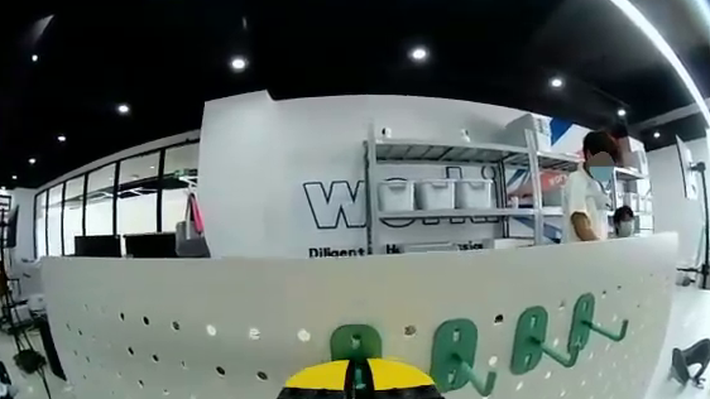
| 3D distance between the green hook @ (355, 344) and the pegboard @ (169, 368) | 120 millimetres |
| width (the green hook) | 25 millimetres |
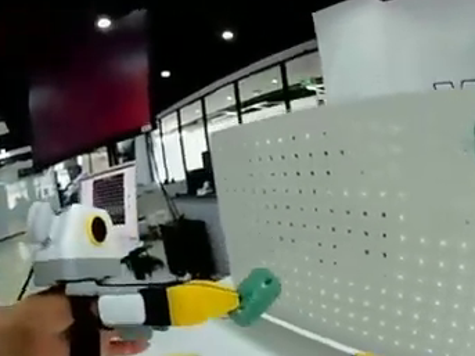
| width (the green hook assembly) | 27 millimetres |
